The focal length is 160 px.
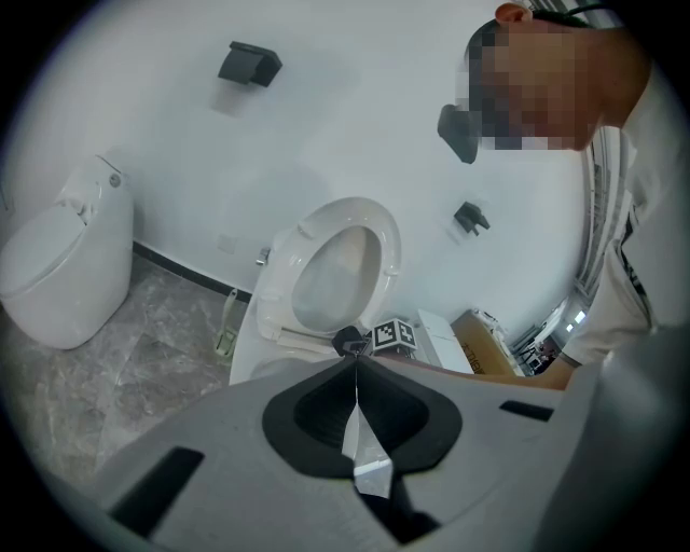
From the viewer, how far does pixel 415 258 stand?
856 mm

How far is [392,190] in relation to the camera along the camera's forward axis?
62.9 centimetres

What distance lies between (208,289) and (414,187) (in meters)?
1.20

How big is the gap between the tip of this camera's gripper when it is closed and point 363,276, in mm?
368

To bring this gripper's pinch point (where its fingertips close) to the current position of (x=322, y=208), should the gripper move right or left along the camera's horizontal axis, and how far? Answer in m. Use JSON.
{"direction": "left", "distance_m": 0.072}

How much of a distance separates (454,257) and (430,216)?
0.34 m

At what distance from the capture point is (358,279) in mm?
479

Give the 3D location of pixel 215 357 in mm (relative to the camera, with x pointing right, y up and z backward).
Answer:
(-615, -367, -571)

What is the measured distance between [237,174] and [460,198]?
3.272 feet

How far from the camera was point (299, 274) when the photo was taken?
37.9 centimetres

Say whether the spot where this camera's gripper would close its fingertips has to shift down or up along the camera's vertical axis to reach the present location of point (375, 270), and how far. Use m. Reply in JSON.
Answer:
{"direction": "up", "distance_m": 0.072}

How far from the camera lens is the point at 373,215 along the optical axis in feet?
1.26

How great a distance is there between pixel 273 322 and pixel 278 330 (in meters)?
0.03

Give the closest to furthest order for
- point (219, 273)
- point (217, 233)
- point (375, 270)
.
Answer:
point (375, 270) → point (217, 233) → point (219, 273)

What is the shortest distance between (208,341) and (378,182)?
1.05m

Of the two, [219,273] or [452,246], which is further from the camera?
[452,246]

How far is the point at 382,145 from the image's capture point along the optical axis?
0.52m

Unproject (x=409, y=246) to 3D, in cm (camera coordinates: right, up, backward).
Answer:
(30.0, 15.6, -80.6)

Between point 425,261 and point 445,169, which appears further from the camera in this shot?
point 425,261

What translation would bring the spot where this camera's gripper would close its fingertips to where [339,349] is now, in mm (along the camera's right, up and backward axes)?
(-43, -164, -350)

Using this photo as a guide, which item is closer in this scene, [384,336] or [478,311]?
[384,336]

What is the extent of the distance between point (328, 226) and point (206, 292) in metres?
0.89

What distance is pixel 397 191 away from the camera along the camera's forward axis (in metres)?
0.64

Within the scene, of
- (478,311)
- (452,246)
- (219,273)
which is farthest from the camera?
(478,311)

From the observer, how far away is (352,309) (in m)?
0.52

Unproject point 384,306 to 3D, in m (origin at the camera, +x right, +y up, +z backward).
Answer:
(0.105, -0.095, -0.502)

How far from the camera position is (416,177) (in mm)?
603
